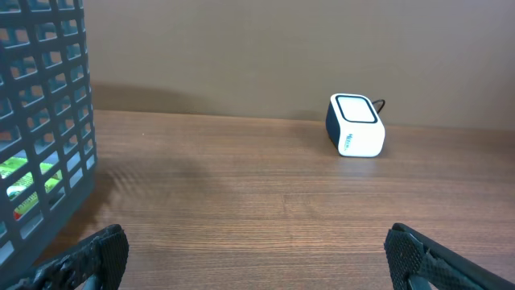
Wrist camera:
The picture puts the grey basket at column 47, row 127 at a depth of 248 mm.
For alignment with the grey basket at column 47, row 127, the direction of travel is left.
